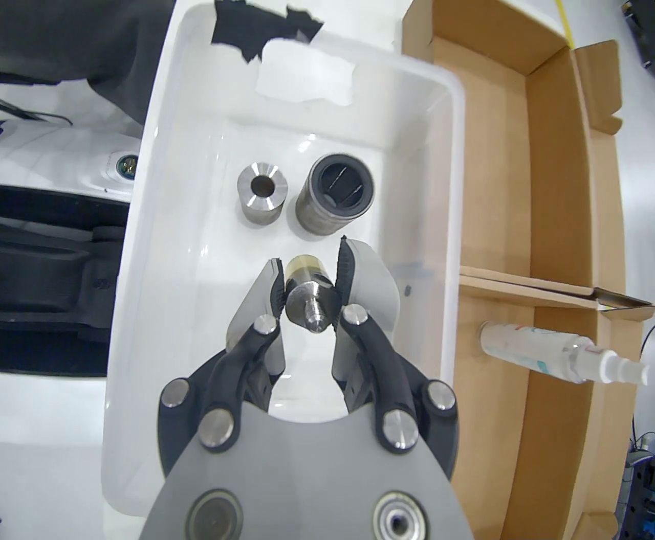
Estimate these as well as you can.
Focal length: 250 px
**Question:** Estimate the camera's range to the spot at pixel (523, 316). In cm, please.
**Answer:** Around 29.1 centimeters.

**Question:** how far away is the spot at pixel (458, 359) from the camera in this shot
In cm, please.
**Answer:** I'd estimate 26.7 centimeters.

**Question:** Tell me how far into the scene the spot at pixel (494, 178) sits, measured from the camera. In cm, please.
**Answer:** Close to 29.7 centimeters.

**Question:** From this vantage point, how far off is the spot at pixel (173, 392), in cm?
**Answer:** I'd say 7.0 centimeters.

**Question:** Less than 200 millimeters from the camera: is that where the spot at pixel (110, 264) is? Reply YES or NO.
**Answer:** NO

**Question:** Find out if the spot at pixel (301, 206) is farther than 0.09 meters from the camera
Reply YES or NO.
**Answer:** YES

